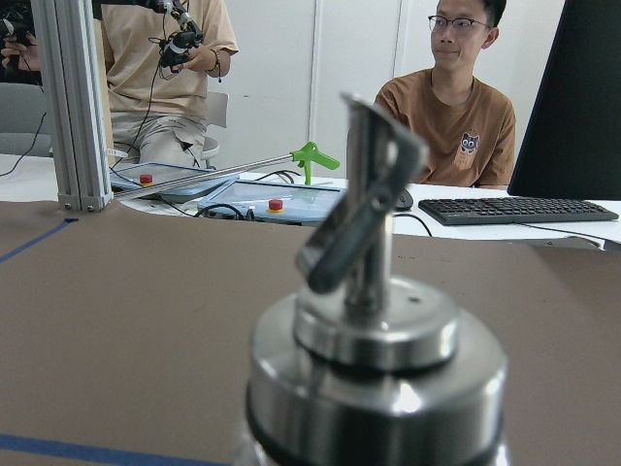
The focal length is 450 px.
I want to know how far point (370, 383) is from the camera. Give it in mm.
157 mm
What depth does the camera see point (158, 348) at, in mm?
354 mm
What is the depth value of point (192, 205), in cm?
97.5 cm
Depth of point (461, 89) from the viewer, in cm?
139.2 cm
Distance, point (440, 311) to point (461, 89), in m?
1.368 m
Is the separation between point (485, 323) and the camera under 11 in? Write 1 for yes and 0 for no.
0
